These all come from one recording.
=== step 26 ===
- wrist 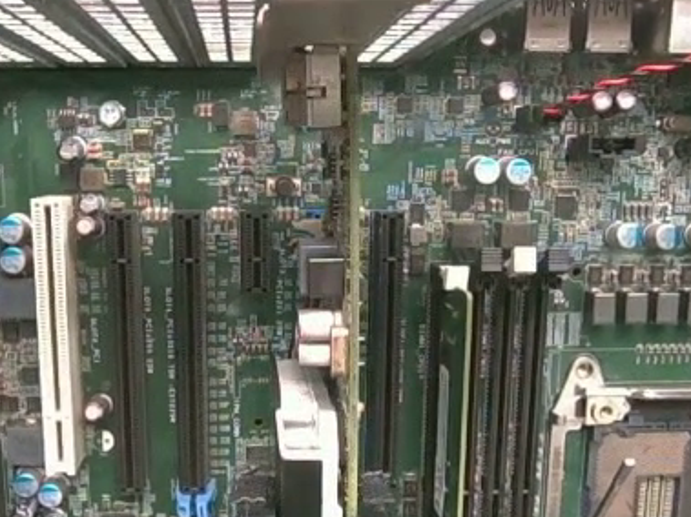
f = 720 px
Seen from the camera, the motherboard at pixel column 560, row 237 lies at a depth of twenty-four centimetres.
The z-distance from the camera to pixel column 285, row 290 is twenty-three centimetres.
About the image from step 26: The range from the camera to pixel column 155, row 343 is twenty-two centimetres.
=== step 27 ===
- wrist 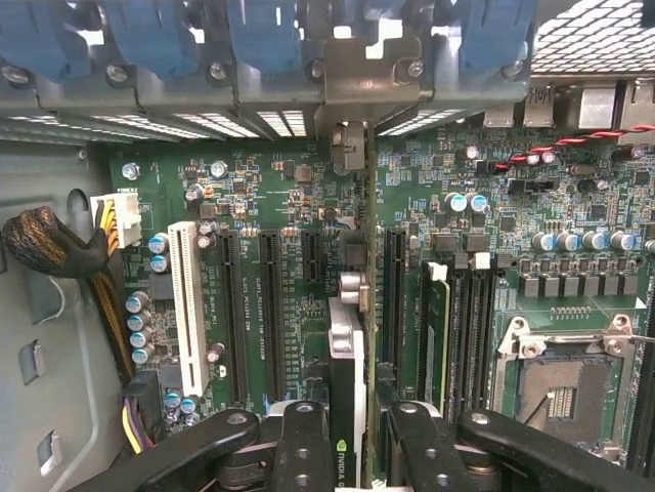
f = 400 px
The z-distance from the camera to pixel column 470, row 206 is nineteen centimetres.
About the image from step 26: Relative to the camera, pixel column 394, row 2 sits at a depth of twelve centimetres.
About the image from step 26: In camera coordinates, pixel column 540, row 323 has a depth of twenty-four centimetres.
